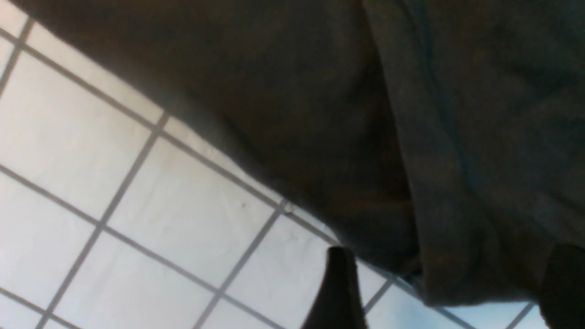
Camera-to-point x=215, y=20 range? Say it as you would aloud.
thirteen centimetres
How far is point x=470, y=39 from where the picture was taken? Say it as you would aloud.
thirteen centimetres
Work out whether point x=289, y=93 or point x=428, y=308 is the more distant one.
point x=428, y=308
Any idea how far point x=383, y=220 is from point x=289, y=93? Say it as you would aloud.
five centimetres
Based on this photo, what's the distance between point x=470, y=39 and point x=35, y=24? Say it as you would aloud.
fourteen centimetres
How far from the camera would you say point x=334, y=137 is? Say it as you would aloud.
fourteen centimetres
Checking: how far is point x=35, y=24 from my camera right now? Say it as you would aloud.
thirteen centimetres
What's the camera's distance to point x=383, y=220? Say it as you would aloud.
fourteen centimetres
